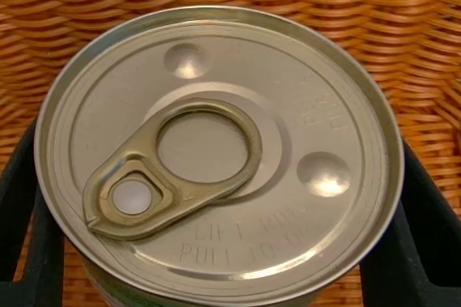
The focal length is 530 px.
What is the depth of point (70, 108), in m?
0.100
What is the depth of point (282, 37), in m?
0.107
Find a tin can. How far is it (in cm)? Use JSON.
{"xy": [219, 140], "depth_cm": 9.6}
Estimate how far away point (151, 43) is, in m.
0.107
